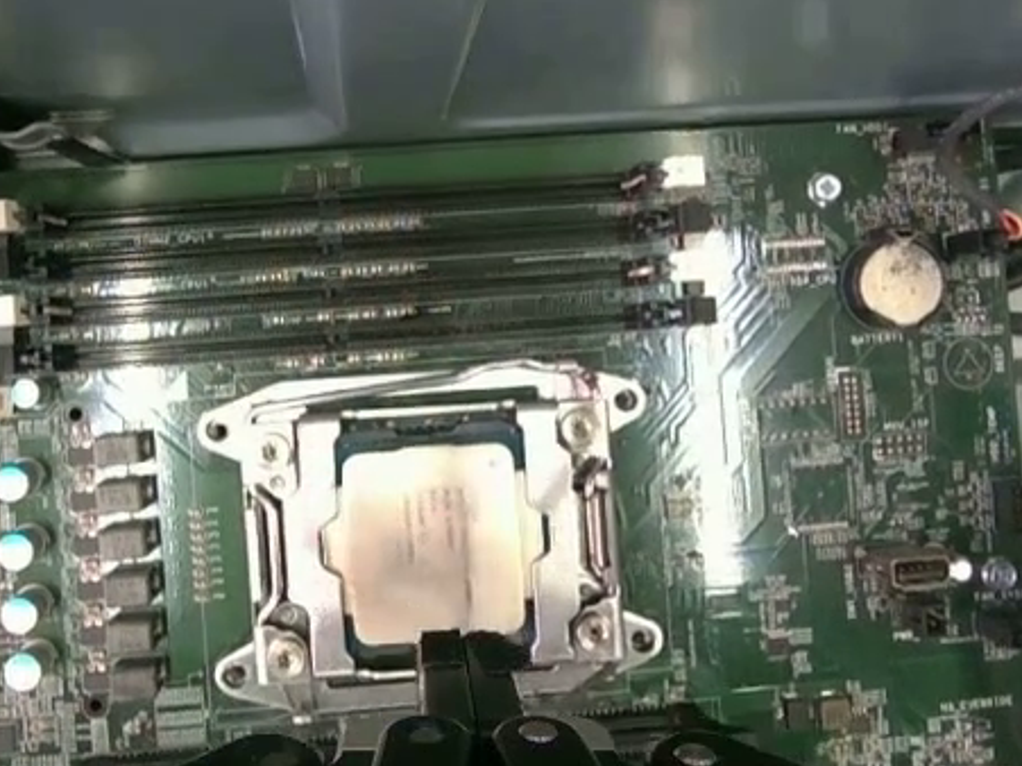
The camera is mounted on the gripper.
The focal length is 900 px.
<question>Do you know how wide the coin battery at <891, 279> is (centimeters)? Round it. Reply in plain English.</question>
<answer>Probably around 2 cm.</answer>
<question>The coin battery at <891, 279> — depth (centimeters)? Round it. Reply in plain English.</question>
<answer>21 cm or so.</answer>
<question>please estimate depth for the silvery cpu cover at <313, 545>
Give it in centimeters. Round it. Reply in plain English.</question>
<answer>20 cm or so.</answer>
